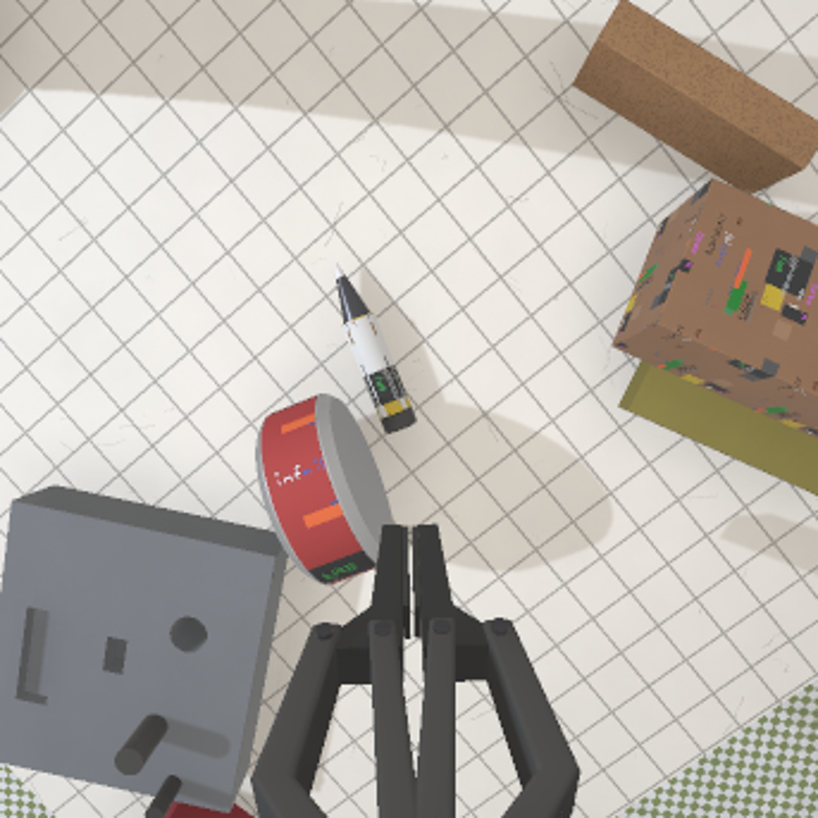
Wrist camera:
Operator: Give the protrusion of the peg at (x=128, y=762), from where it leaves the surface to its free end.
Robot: ~24 millimeters.
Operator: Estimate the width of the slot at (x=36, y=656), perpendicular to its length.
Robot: ~17 millimeters.
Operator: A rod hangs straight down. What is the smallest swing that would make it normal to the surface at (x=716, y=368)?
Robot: ~76°.
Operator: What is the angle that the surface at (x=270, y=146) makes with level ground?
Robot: ~0°.
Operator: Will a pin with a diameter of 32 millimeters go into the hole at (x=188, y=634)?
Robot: Nope.
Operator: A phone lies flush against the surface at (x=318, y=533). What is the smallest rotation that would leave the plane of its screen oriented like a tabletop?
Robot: ~11°.
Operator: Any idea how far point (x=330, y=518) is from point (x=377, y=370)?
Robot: ~87 millimeters.
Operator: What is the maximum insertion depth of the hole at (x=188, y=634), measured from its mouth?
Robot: ~24 millimeters.
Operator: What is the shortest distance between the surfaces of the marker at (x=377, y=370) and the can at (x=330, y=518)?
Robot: ~12 millimeters.
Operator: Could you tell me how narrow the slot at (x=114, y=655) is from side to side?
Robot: ~11 millimeters.
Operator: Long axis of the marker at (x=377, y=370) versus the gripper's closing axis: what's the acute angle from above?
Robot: ~69°.
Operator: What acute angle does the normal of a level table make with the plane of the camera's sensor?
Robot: ~83°.
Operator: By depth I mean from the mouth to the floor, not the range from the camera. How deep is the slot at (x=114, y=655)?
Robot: ~12 millimeters.
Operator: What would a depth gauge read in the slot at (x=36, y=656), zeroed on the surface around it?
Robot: ~6 millimeters.
